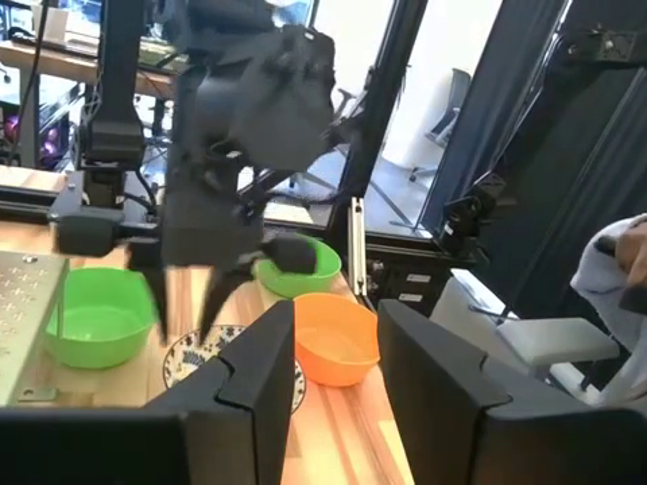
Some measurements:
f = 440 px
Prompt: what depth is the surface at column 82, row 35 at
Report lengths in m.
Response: Looks like 1.891 meters.

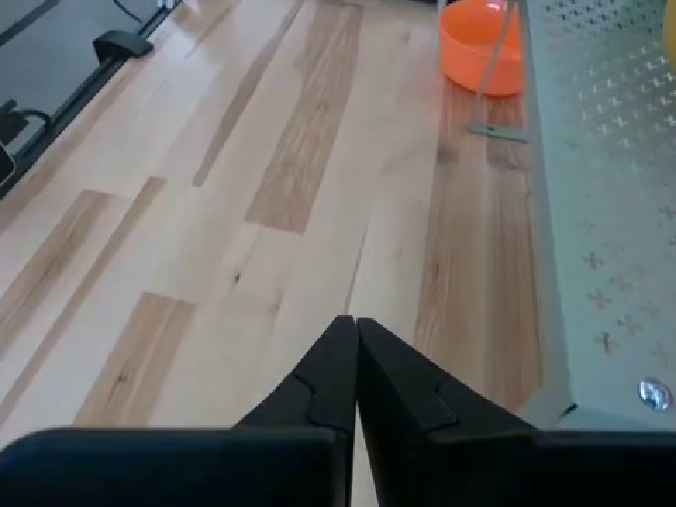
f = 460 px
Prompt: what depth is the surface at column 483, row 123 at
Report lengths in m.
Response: Looks like 0.427 meters.

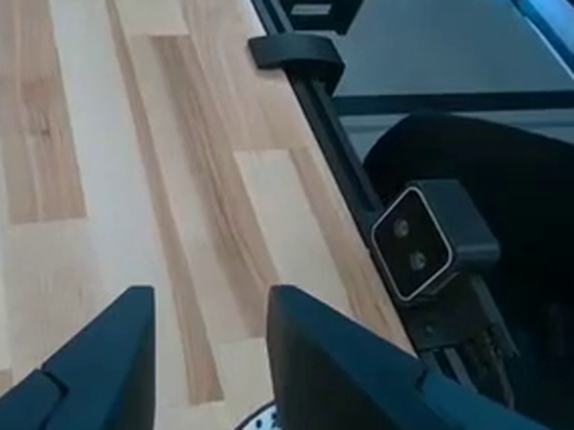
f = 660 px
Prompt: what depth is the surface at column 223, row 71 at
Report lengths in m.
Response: Looks like 0.408 meters.

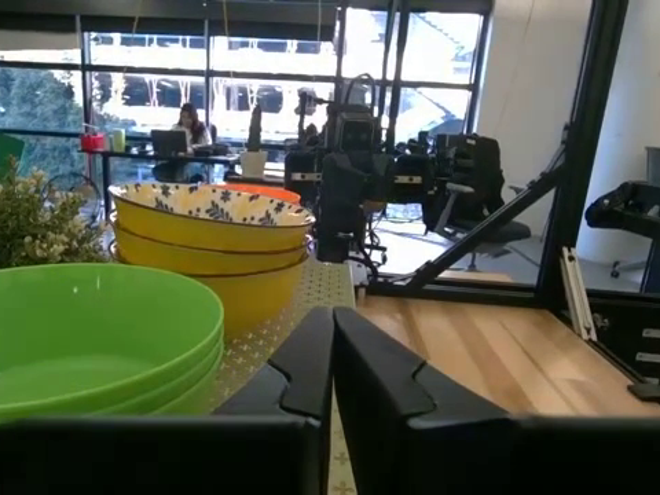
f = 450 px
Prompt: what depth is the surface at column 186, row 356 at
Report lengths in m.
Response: Looks like 0.133 meters.

